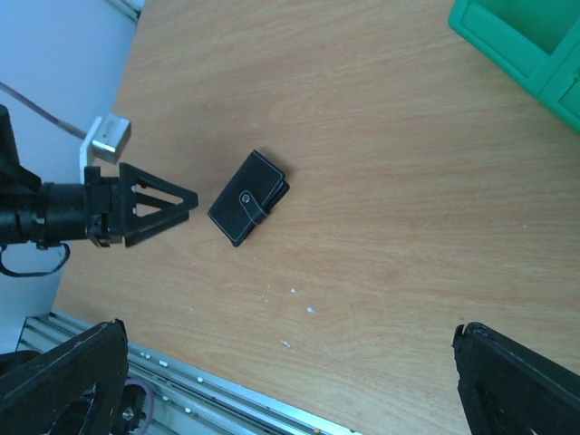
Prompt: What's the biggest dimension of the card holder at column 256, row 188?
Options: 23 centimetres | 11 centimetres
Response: 11 centimetres

